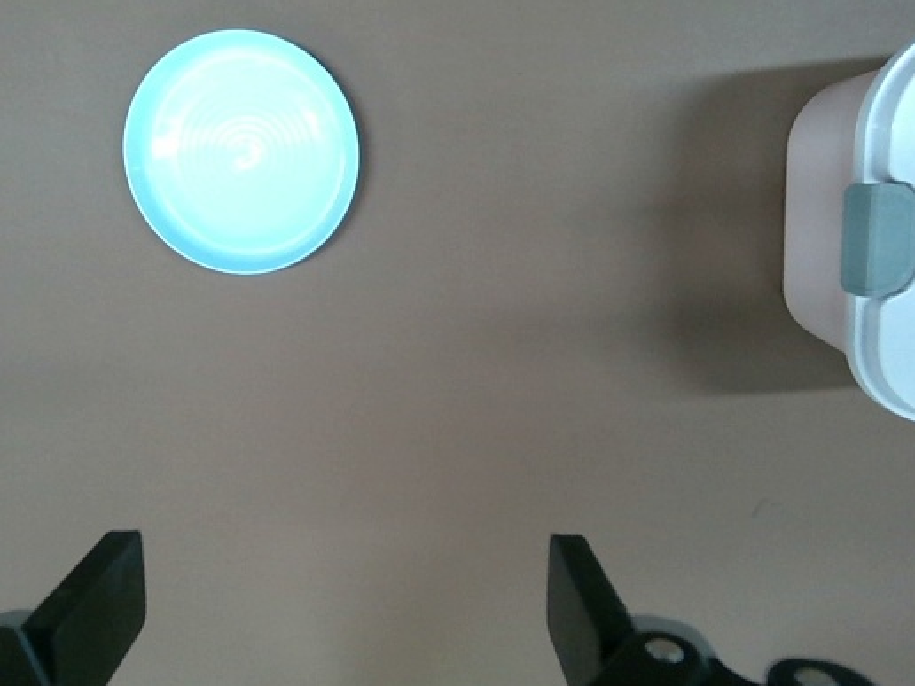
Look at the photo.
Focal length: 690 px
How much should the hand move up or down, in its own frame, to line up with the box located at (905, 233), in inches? up by 3.4 inches
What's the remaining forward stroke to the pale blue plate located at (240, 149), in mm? approx. 391 millimetres
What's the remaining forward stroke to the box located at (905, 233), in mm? approx. 230 millimetres
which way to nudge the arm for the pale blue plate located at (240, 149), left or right left
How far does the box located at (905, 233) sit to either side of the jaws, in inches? right by 11.9 inches
